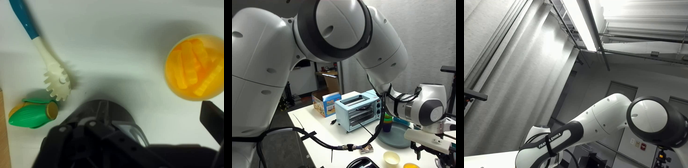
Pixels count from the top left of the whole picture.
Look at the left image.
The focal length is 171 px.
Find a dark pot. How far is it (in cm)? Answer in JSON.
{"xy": [120, 110], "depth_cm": 24.6}
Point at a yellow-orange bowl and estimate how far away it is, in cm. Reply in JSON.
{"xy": [223, 50], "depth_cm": 19.2}
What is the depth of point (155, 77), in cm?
24.5
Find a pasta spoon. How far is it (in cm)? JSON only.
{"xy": [58, 80], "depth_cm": 24.9}
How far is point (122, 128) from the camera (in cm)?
18.0
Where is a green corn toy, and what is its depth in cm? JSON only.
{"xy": [31, 114], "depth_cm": 24.0}
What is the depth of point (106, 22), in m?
0.232
